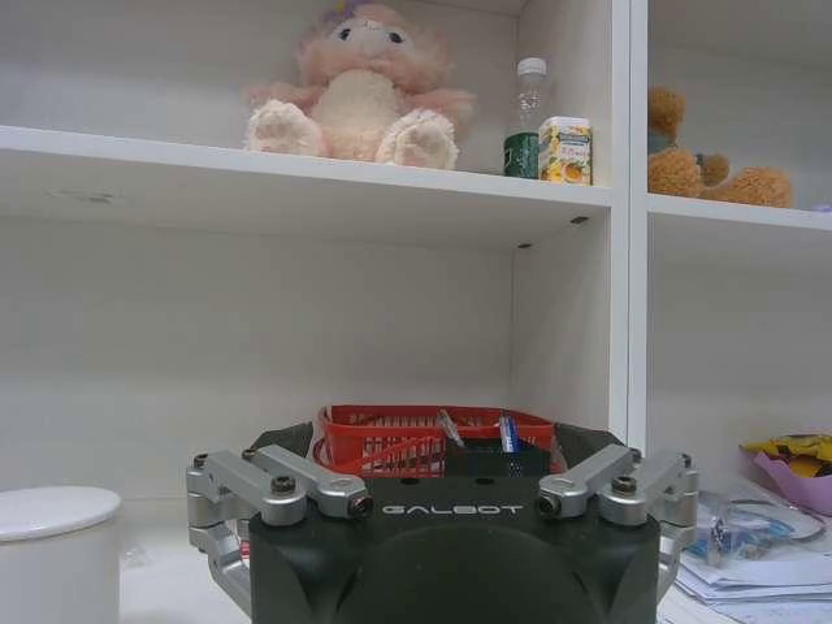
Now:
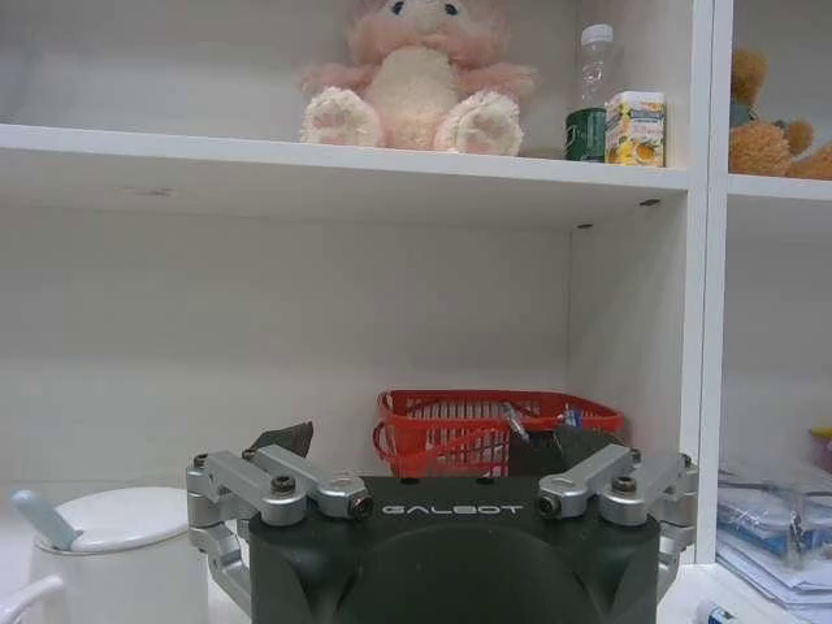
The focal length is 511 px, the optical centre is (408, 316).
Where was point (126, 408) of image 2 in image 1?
[56, 423]
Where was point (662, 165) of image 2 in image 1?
[589, 184]
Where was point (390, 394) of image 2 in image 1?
[331, 408]
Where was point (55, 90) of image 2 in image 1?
out of view
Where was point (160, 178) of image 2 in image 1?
[99, 182]
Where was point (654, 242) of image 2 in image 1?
[584, 257]
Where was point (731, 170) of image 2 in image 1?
[650, 191]
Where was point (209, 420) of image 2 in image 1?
[145, 435]
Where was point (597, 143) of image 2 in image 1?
[531, 165]
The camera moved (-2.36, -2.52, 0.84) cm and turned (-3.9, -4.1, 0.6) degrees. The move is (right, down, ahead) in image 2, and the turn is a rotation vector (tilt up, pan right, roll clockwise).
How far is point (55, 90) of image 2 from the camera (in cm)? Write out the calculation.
In image 1: out of view, so can't triangulate
Depth by eye ≈ 59.7 cm
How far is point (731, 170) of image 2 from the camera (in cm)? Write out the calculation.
In image 1: (650, 191)
Lens distortion: small
Corrected for the turn = (650, 191) rotated by (3.9, 4.1, -0.6) degrees = (700, 145)
Parallax in x = 700 - 731 = -31 px
Pixels from centre = 700 - 408 = 292 px
Depth = (focal length · move right - pixels from centre · move ahead) / parallax = (511 · (-2.36) - 292 · 0.84) / (-31) = (-1205.96 - 245.28) / (-31) = -1451.24 / (-31) = 46.8 cm
